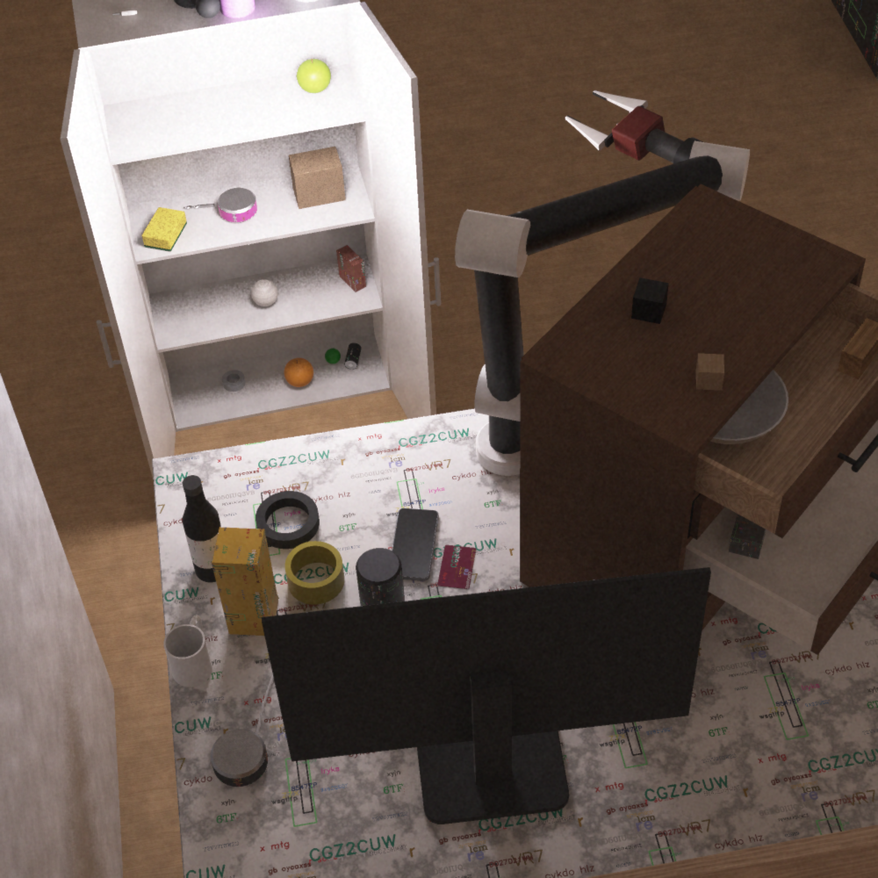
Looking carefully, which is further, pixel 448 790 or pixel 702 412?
pixel 448 790

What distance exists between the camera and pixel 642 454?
222.7 centimetres

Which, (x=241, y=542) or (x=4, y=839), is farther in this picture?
(x=241, y=542)

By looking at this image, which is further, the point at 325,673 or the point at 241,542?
the point at 241,542

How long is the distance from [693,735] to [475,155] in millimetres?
2424

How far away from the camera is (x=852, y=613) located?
2.62 m

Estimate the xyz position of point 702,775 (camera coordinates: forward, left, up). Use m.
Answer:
(2.436, -0.400, -0.511)

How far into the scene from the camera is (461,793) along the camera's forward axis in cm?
242.1

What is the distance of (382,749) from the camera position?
7.779 feet

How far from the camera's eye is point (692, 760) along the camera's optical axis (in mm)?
2453

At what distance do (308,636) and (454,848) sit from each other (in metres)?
0.47

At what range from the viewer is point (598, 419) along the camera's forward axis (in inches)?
88.25

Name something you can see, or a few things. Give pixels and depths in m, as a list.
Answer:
- can (239, 758): 2.445 m
- block (709, 371): 2.201 m

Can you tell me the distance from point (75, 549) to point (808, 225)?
209.0 centimetres

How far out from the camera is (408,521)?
9.063ft

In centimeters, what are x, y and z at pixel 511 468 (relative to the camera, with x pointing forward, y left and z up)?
(281.0, -12.7, -5.1)

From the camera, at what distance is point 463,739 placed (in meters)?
2.38

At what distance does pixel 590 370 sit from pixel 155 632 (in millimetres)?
1602
